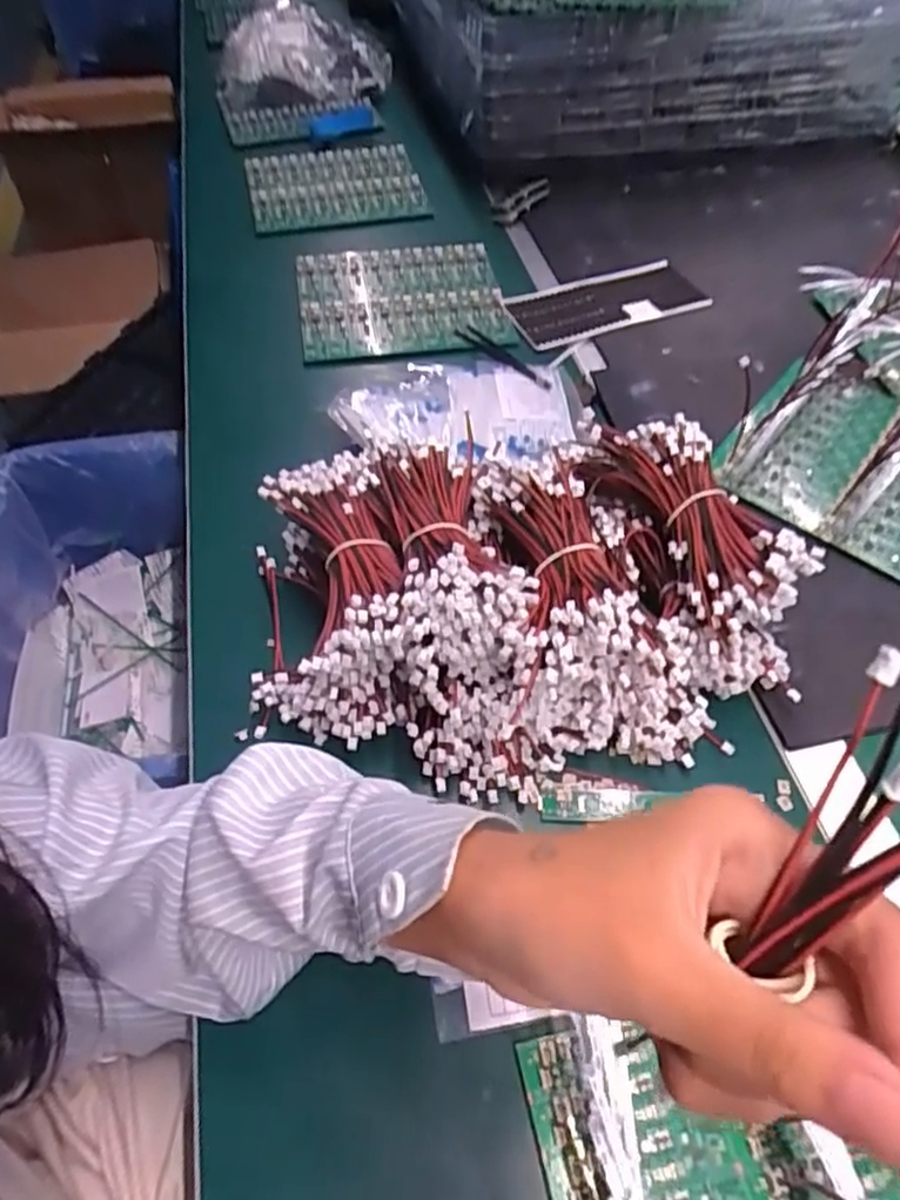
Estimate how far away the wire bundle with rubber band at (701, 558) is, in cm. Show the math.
Opposite edges: (628, 429), (800, 700)
True size ≈ 20.9 cm
Apparent size = √((800 − 628)² + (700 − 429)²) = 321 px
Focal length ≈ 730 px
Depth = focal length × true size ÷ apparent size = 730 × 20.9 ÷ 321 = 47.5 cm
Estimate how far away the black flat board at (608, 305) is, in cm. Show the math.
Opposite edges: (515, 327), (692, 283)
True size ≈ 18.5 cm
Apparent size = √((692 − 515)² + (327 − 283)²) = 182 px
Depth = focal length × true size ÷ apparent size = 730 × 18.5 ÷ 182 = 74.2 cm
